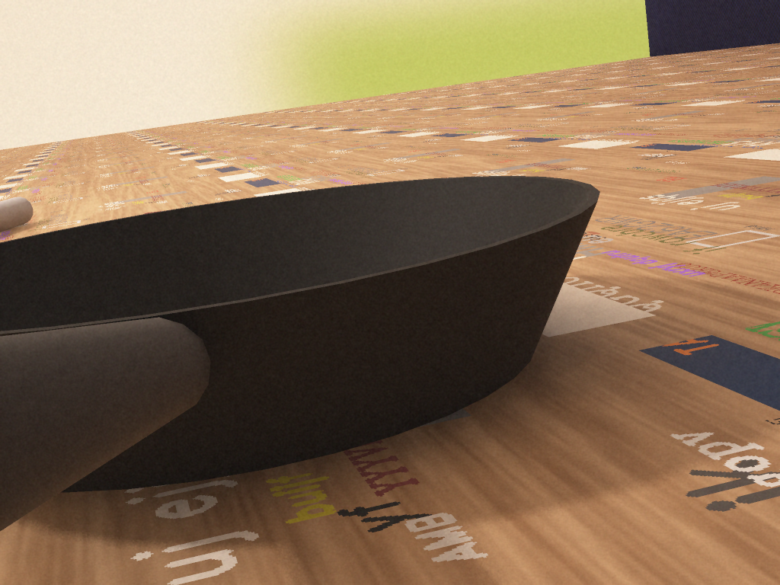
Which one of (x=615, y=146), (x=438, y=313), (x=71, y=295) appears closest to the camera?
(x=438, y=313)

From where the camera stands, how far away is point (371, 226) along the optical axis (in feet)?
1.467

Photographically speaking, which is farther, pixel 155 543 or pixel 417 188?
pixel 417 188

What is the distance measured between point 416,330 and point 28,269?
0.719 feet

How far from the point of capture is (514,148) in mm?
1104

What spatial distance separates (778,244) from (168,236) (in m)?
0.245

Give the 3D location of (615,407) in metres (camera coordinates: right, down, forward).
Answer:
(0.056, 0.028, 0.276)

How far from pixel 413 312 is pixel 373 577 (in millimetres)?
73

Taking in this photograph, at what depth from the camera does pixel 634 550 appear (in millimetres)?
197

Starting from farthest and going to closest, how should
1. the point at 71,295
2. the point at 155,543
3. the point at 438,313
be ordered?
the point at 71,295 > the point at 438,313 > the point at 155,543

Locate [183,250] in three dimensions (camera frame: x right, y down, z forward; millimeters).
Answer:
(-84, -17, 455)

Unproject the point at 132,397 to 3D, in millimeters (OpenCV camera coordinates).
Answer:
(-37, 15, 161)

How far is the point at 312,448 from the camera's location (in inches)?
10.51

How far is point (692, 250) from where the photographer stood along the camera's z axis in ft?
1.510

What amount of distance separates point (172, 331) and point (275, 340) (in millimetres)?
32

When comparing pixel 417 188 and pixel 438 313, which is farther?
pixel 417 188

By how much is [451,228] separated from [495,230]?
0.025m

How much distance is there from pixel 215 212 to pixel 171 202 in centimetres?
58.5

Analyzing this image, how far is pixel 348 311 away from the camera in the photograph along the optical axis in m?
0.246

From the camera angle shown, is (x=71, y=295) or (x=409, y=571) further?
(x=71, y=295)

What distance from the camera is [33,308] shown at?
41.8 centimetres

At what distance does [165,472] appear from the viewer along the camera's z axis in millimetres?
262

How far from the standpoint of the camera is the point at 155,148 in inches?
96.27
